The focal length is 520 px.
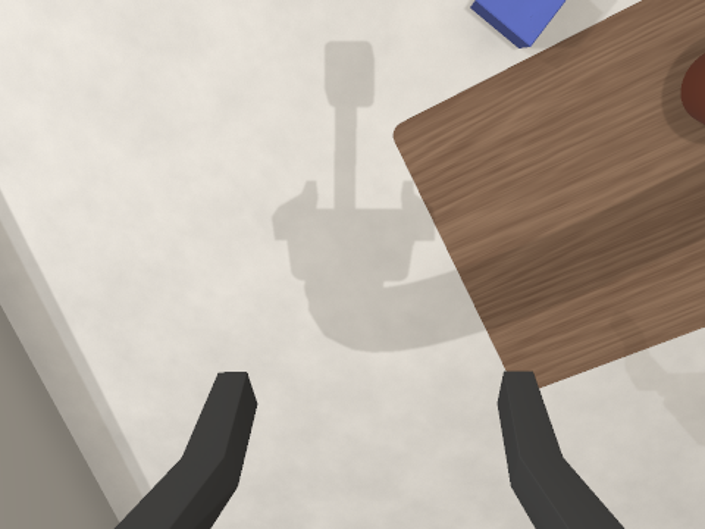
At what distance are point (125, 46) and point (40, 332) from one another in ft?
0.94

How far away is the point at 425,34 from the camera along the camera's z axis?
1.256 feet

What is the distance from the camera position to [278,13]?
39.2 cm

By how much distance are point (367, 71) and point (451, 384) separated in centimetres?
29.1

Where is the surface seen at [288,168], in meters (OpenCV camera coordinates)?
(-0.052, -0.079, 0.433)

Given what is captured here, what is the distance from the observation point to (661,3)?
354 mm

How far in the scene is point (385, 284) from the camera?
46.1 centimetres

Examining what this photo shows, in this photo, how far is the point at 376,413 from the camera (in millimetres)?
512

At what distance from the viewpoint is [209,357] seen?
0.51 metres

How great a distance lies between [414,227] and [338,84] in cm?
13.0

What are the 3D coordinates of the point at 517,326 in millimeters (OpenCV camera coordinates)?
(150, 57, 459)

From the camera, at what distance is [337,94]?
407mm

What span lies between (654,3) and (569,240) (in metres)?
0.18

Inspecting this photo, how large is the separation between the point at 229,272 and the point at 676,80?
39.6 centimetres

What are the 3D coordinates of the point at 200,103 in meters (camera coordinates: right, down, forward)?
(-0.120, -0.128, 0.423)

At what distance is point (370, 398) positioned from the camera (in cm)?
50.7

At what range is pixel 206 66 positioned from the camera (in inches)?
16.24
